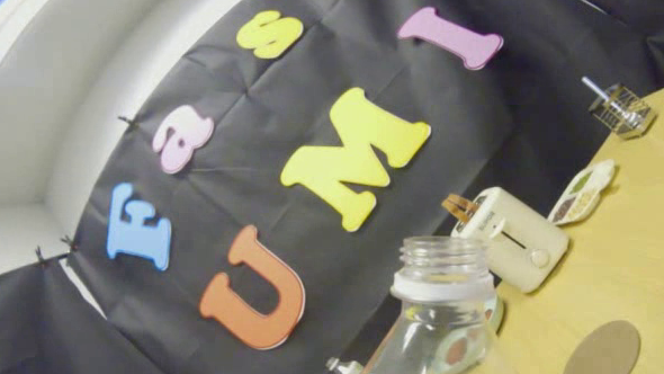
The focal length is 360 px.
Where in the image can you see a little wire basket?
(620, 110)

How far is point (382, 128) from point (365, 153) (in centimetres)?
8.6

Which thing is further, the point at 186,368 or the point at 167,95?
the point at 167,95

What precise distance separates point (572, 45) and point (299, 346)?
121.5cm

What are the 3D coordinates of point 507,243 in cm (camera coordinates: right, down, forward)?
(26.0, 9.3, 49.1)

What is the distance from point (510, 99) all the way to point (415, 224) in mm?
442

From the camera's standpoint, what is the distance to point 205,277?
1010 mm

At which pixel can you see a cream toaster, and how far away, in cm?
(519, 239), 48.0 cm

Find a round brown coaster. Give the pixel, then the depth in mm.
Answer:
(601, 361), 224 mm

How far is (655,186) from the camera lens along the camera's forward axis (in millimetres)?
378

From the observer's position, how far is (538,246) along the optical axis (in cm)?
47.0

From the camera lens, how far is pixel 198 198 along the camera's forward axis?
108.0 cm

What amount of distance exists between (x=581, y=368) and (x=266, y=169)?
0.92 m

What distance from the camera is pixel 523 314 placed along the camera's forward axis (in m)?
0.49

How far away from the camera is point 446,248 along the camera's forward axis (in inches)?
4.11

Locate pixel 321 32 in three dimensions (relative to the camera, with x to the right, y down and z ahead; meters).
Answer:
(-0.076, -0.579, 1.081)

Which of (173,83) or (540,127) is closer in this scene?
(540,127)

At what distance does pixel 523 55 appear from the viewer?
0.84 metres

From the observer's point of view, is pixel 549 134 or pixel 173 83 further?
pixel 173 83

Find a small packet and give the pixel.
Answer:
[583, 194]

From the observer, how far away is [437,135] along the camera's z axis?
873 mm
